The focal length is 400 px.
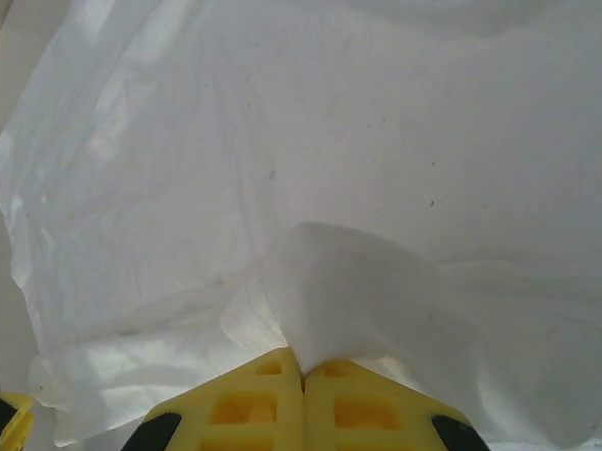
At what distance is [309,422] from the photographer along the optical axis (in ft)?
0.205

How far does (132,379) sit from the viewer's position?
1.200 ft

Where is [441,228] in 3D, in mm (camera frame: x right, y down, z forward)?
(69, 1, 196)

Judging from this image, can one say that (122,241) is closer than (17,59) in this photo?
Yes

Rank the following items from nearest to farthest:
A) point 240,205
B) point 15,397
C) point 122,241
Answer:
point 240,205 → point 122,241 → point 15,397

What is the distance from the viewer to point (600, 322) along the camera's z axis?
0.523ft

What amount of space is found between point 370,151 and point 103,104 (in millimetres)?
295

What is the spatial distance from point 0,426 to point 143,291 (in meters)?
0.232

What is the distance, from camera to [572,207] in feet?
0.535

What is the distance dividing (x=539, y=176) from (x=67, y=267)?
47.2cm

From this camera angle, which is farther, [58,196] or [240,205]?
[58,196]

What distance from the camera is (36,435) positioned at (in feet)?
1.807

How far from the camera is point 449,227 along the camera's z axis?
0.193 metres

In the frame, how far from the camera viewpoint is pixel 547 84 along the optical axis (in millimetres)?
166

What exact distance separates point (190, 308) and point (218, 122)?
0.147 meters

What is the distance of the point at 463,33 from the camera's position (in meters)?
0.185

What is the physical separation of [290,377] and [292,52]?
21.6 cm

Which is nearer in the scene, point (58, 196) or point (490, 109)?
point (490, 109)

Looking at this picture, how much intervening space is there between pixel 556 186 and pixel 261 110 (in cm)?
17.4

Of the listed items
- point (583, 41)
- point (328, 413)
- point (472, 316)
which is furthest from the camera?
point (472, 316)

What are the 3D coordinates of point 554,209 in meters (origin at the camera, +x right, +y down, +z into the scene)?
(0.107, -0.007, 0.167)

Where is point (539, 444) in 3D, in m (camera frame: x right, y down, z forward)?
(0.105, 0.096, 0.174)

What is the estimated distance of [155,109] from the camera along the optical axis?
334 millimetres
